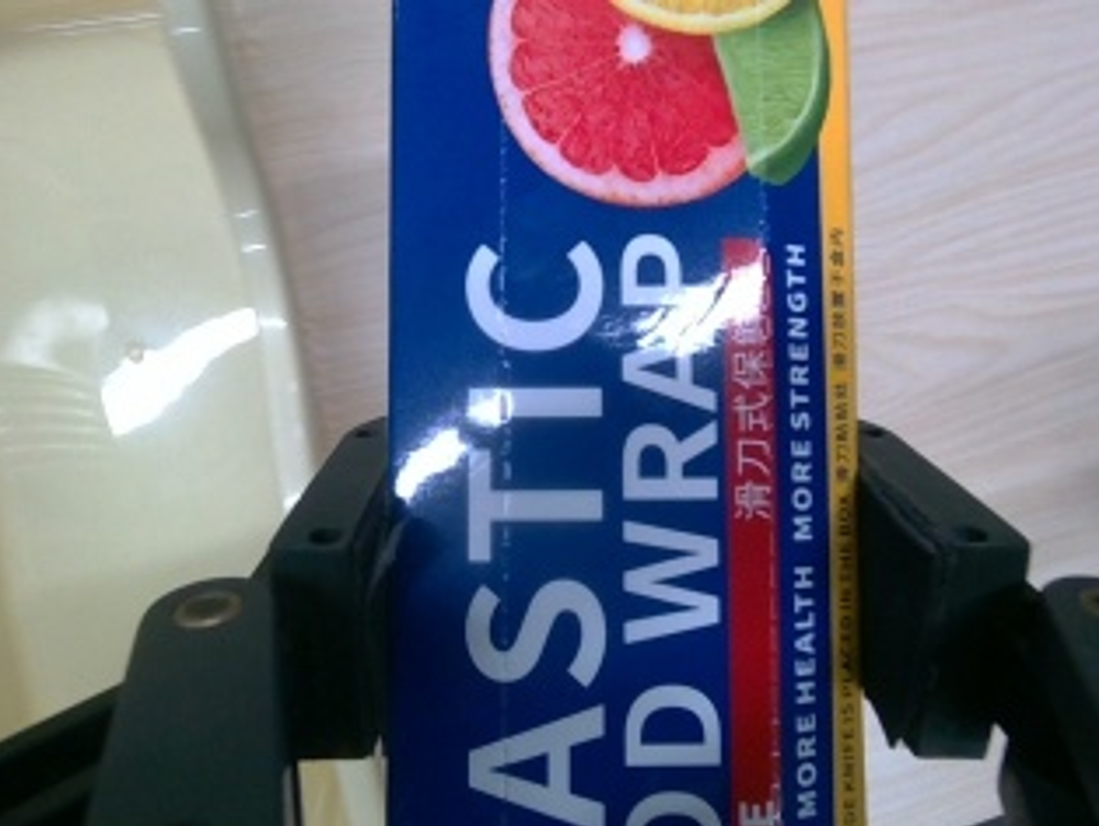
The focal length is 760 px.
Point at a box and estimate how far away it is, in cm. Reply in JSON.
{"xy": [617, 435], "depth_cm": 8.5}
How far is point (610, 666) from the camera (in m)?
0.082
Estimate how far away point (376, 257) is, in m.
0.343
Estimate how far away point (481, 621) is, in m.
0.083
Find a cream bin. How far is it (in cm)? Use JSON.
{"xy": [57, 390], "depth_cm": 32.3}
